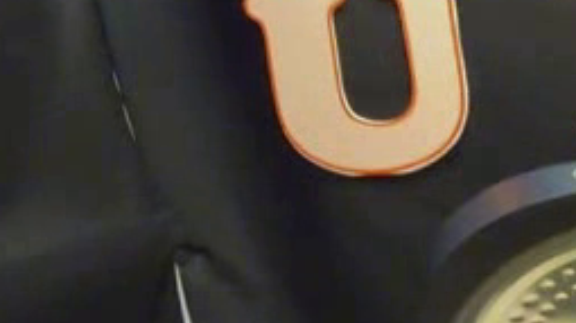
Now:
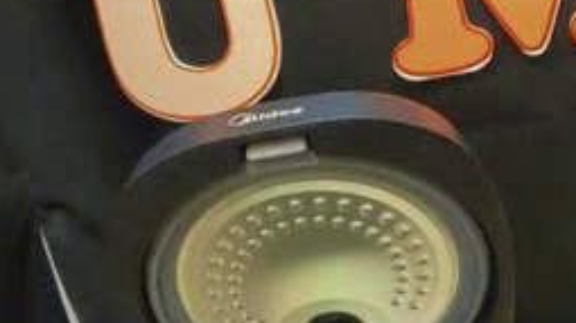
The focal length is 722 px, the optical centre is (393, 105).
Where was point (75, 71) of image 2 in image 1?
[232, 114]
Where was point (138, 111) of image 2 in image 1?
[303, 161]
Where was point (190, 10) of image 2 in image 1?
[373, 62]
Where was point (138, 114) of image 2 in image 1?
[303, 163]
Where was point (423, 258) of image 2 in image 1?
out of view
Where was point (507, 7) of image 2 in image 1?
out of view
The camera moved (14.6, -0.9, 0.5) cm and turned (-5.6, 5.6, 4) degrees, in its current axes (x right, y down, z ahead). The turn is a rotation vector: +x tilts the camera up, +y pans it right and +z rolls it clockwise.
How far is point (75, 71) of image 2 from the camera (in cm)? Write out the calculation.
Same point in image 1: (232, 114)
Lens distortion: too large to triangulate
Estimated depth ≈ 104.1 cm
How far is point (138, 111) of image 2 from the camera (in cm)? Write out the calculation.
Same point in image 1: (303, 161)
Lens distortion: too large to triangulate
Estimated depth ≈ 101.9 cm
